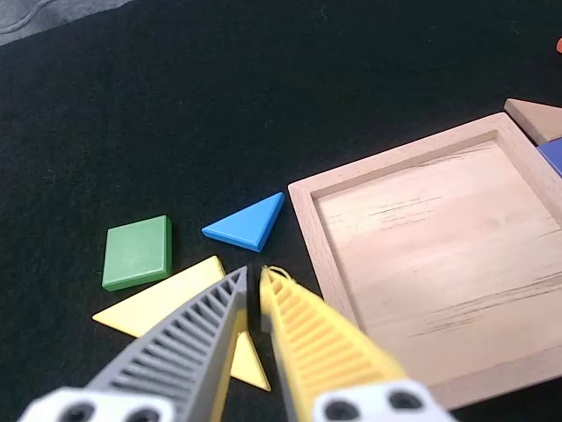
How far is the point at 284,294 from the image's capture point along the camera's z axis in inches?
4.51

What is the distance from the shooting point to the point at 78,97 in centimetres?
29.7

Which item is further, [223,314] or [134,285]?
[134,285]

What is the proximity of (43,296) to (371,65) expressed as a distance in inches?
9.16

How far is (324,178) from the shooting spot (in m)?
0.208

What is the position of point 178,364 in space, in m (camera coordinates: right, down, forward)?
(-0.020, 0.033, 0.085)

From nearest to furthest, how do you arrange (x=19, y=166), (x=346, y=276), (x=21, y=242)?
(x=346, y=276)
(x=21, y=242)
(x=19, y=166)

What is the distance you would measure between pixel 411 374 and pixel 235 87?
198 mm

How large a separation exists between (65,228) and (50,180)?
0.140 ft

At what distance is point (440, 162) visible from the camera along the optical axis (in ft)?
0.662

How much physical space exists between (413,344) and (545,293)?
57 millimetres

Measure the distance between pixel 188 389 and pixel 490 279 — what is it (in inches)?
5.55

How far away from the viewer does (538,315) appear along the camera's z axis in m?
0.157

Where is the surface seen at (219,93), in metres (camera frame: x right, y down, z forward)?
(-0.034, -0.075, 0.266)

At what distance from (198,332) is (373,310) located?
99 mm

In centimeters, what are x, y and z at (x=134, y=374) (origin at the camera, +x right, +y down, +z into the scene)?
(-2.7, 3.4, 8.1)

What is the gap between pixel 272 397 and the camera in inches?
6.44

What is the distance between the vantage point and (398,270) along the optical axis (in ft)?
0.584

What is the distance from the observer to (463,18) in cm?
25.6

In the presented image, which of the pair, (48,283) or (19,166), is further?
(19,166)

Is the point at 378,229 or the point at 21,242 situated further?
the point at 21,242

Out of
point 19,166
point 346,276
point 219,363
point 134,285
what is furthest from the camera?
point 19,166

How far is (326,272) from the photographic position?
181mm
